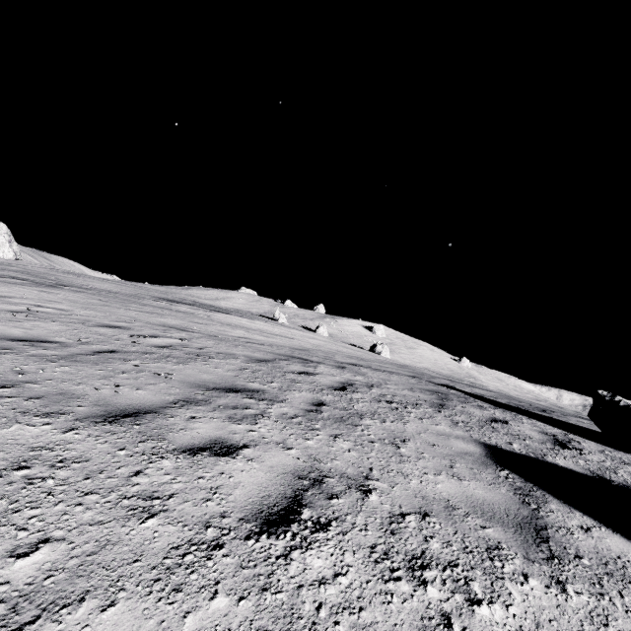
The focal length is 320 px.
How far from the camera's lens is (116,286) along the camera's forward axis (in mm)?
20469

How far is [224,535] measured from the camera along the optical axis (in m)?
2.09

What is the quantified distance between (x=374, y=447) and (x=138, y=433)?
8.65 feet

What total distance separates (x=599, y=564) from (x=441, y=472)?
137 cm

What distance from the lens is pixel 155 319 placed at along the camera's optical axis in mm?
10656

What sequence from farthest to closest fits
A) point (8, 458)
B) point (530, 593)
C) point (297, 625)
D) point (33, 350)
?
point (33, 350), point (8, 458), point (530, 593), point (297, 625)

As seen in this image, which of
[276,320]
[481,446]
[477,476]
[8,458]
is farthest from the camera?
[276,320]

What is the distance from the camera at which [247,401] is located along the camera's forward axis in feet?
15.1

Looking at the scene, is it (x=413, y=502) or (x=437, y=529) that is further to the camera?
(x=413, y=502)

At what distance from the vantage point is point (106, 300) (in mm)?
13094

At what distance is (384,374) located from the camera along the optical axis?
9727 mm

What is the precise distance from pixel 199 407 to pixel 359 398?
3061mm

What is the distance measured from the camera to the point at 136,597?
162 cm

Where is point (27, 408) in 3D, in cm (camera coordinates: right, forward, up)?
(-289, 316, -93)

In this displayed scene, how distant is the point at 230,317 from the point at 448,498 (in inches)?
644

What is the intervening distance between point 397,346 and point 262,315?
30565mm

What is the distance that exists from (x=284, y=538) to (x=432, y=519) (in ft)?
4.33

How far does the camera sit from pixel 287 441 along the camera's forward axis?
3.59 meters

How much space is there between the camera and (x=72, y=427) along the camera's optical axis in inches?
117

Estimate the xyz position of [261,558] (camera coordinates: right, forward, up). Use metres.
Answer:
(-0.34, 1.97, -1.52)

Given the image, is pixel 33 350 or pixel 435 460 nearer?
pixel 435 460

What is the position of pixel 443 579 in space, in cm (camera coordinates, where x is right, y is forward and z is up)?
(84, 207, -173)
